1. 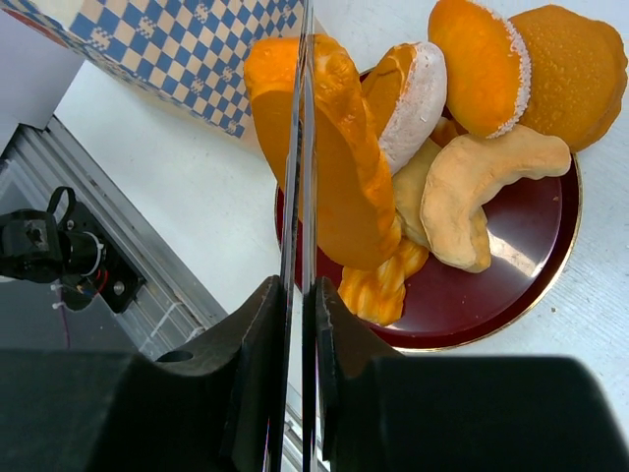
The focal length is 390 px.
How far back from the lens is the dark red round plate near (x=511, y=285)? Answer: Roughly 36.7 cm from the viewpoint.
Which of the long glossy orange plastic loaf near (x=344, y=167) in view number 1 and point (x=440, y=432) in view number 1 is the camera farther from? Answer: Farther: the long glossy orange plastic loaf near (x=344, y=167) in view number 1
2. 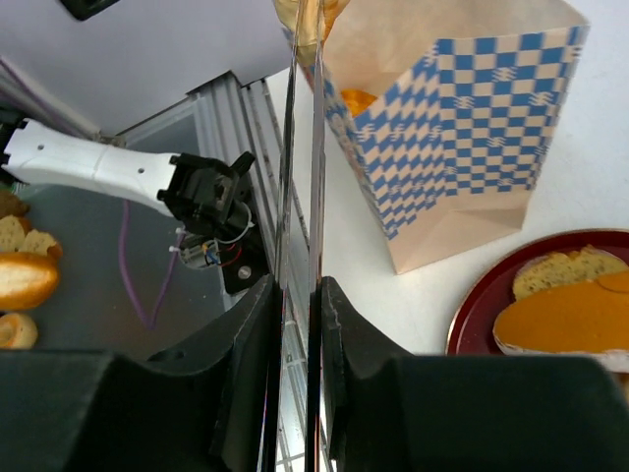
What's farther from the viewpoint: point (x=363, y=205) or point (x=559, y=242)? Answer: point (x=363, y=205)
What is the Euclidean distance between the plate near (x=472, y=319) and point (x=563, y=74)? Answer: I get 26.2 cm.
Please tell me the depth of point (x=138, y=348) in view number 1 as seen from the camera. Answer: Around 54.3 cm.
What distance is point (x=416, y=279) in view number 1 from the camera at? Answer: About 40.2 cm from the camera.
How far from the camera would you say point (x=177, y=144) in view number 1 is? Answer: It's 54.9 cm away.
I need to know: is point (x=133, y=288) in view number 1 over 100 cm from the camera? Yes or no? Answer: no
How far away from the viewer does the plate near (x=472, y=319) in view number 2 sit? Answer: Around 41.3 cm.
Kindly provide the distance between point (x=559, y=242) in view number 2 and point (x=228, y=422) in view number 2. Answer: 43.2 cm
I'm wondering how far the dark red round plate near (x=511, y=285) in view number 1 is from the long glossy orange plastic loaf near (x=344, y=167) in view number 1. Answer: Approximately 23.8 cm.
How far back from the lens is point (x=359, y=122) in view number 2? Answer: Its depth is about 22.8 cm.
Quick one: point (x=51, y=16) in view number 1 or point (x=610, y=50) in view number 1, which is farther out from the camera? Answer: Point (x=610, y=50) in view number 1, I'd say.
